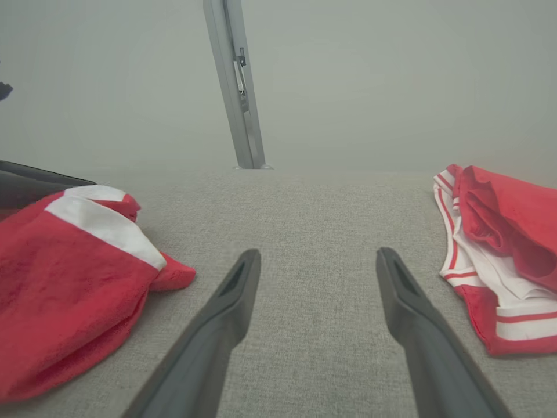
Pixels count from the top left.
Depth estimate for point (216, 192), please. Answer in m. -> 0.358 meters
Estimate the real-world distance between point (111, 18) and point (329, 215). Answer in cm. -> 68.2 centimeters
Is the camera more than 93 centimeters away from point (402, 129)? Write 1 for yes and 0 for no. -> 0
